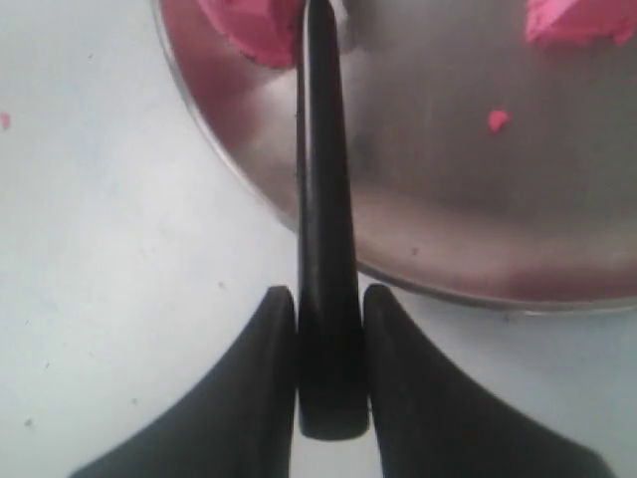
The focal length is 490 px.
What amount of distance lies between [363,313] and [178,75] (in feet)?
0.404

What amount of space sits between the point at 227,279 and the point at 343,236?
9.0 centimetres

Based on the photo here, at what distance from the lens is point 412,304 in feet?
0.573

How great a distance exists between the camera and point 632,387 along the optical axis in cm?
15.6

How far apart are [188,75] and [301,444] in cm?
15.3

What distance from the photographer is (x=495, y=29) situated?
0.169 meters

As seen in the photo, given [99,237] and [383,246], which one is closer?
[383,246]

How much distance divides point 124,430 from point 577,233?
186 millimetres

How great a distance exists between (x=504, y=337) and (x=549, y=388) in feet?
0.069

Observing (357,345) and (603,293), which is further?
(603,293)

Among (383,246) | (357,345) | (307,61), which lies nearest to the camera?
(357,345)

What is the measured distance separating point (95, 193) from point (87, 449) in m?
0.107

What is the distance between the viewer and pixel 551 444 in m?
0.060

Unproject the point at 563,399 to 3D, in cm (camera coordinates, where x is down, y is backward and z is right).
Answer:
(5.9, -16.1, 8.0)

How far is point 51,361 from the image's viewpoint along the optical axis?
0.214 metres

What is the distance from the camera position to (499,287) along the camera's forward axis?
15.4cm

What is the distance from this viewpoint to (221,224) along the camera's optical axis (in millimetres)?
197

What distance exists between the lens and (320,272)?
0.369ft

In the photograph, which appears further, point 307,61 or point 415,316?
point 415,316

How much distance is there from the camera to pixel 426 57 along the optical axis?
0.570ft

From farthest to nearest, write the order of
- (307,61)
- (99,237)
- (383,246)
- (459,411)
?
(99,237) > (383,246) > (307,61) > (459,411)

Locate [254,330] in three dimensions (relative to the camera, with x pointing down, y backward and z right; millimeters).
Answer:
(22, -98, -13)

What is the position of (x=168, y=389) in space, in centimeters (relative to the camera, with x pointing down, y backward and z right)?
(6.9, -19.8, -5.9)
